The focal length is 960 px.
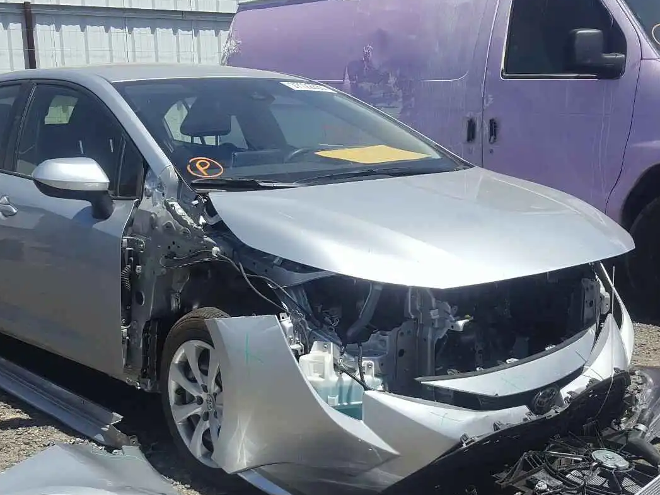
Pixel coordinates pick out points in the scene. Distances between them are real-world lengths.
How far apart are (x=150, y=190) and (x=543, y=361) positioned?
68.6 inches

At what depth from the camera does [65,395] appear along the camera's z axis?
14.7 ft

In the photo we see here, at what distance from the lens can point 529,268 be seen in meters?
3.42

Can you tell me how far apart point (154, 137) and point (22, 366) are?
193 centimetres

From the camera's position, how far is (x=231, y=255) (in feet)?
12.1

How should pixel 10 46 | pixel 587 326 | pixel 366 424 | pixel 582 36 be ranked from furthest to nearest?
pixel 10 46, pixel 582 36, pixel 587 326, pixel 366 424

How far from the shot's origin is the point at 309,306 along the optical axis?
348 centimetres

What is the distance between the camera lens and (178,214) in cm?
389

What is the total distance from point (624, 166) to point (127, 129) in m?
3.40

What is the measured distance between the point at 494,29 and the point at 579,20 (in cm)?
64

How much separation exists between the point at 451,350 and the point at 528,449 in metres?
0.46

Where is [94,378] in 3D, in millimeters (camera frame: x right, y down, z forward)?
(-1268, 702, 5180)

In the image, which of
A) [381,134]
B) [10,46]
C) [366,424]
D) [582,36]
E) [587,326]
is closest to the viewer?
[366,424]

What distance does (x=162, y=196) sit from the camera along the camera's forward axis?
397cm

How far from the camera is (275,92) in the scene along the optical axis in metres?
4.87

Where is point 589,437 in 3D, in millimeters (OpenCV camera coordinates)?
(1013, 742, 3720)

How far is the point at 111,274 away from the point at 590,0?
3934 mm

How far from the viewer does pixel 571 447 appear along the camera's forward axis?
359 centimetres

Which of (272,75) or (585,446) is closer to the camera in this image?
(585,446)

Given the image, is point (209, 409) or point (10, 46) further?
point (10, 46)

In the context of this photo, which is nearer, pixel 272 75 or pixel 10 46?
pixel 272 75

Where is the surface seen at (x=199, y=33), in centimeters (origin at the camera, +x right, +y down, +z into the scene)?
(-201, -330, 1507)

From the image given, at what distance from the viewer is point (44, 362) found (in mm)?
5499
